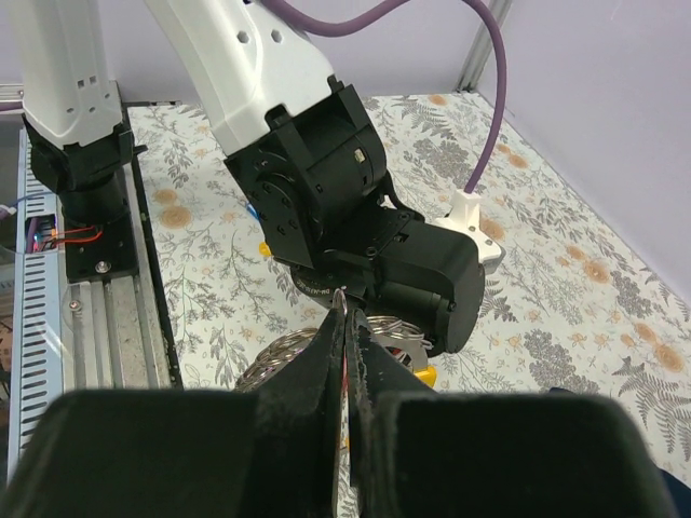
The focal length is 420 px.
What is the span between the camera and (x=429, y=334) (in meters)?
0.24

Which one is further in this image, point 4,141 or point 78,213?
point 4,141

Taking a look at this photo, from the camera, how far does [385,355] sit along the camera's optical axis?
9.9 cm

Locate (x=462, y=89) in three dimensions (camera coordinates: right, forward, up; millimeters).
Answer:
(263, 977, 407)

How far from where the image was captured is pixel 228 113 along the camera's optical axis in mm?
219

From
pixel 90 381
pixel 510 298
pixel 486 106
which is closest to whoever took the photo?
pixel 90 381

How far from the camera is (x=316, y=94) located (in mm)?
220

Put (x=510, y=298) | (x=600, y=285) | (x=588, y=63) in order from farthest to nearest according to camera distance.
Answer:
(x=588, y=63) > (x=600, y=285) > (x=510, y=298)

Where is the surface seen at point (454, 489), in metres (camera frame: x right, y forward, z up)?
(0.007, 0.030, -0.016)

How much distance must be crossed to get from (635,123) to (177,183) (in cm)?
70.8

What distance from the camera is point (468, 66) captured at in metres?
0.94

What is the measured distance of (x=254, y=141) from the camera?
8.60 inches

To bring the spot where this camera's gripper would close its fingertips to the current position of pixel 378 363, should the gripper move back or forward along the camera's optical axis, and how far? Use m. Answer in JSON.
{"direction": "back", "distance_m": 0.055}

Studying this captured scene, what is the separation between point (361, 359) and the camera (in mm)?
96

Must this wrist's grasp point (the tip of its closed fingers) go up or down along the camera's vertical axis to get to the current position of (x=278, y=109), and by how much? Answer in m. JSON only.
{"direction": "up", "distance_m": 0.095}

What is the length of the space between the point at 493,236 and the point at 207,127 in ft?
1.56

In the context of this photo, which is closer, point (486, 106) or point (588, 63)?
point (588, 63)

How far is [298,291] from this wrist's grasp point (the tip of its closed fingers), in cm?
36.0

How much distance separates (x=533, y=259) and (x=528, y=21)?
1.648ft

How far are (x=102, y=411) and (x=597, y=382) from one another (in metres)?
0.59

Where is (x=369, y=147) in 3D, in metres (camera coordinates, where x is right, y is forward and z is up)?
(0.012, 0.242, 0.067)

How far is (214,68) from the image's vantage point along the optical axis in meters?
0.21

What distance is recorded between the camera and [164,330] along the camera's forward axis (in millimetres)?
448

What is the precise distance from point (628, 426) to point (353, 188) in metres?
0.21

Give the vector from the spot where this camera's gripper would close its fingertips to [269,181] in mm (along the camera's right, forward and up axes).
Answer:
(-42, 75, 62)

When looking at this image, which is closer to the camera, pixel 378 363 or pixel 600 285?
pixel 378 363

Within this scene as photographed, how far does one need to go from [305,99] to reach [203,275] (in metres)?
0.33
